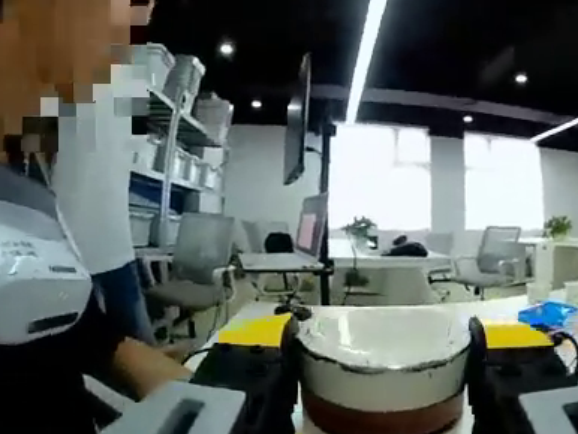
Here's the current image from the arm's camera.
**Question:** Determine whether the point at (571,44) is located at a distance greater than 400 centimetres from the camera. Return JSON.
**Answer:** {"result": false}

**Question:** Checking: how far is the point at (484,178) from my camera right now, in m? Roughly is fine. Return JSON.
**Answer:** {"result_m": 4.33}

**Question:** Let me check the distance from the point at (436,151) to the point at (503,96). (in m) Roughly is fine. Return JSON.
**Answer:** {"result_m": 1.47}

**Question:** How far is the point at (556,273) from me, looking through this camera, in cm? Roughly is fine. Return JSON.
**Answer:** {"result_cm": 255}

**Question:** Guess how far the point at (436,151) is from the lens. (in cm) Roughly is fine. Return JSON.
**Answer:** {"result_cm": 457}

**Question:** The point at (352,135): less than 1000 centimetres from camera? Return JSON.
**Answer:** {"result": true}

